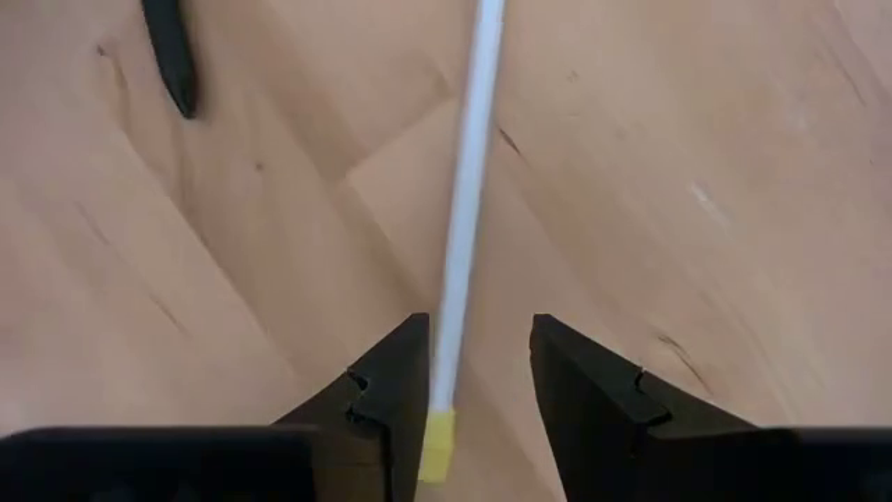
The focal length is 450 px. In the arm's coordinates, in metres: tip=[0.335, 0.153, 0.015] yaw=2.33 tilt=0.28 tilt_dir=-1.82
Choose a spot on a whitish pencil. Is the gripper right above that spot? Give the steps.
Whitish pencil: pixel (463, 197)
Spot straight below the gripper: (491, 303)
Gap right in the picture: about -0.009 m
Gap up in the picture: about 0.032 m
Picture right, in the arm's axes = (cos(yaw), sin(yaw)) = (cos(2.33), sin(2.33)) = (-0.688, 0.725)
Picture up, in the arm's axes = (-sin(yaw), cos(yaw)) = (-0.725, -0.688)
Move = gap right * picture right + gap up * picture up = -0.009 * (-0.688, 0.725) + 0.032 * (-0.725, -0.688) = (-0.017, -0.029) m
Goal = tip + move = (0.335, 0.153) + (-0.017, -0.029) = (0.318, 0.124) m
Length of the move = sqrt((-0.017)^2 + (-0.029)^2) = 0.034 m
Lined up (within 0.02 m)? 0.034 >= 0.02, so no
